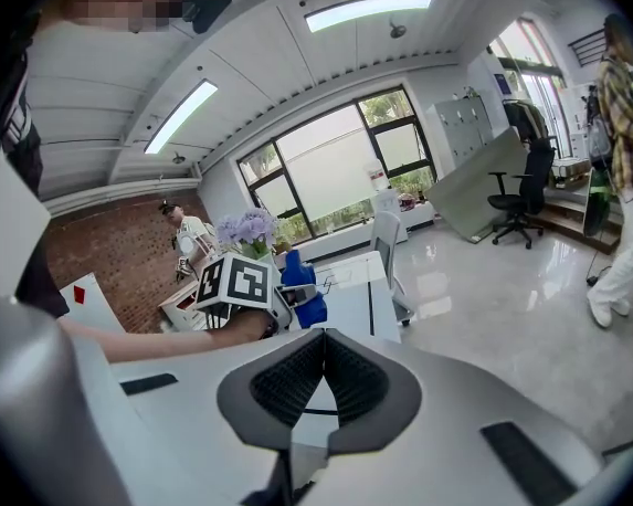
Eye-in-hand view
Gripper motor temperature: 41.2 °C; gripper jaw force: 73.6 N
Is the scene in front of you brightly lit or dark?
Brightly lit
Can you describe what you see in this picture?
A wide-angle view over a gripper's dark jaws shows a bright room with white desks, purple flowers, a brick wall, large windows, an office chair and a few people.
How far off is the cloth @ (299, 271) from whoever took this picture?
Maybe 0.34 m.
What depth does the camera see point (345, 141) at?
The camera is 2.70 m from point (345, 141).
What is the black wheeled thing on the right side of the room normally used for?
Sitting at a desk
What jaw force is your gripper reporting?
73.6 N
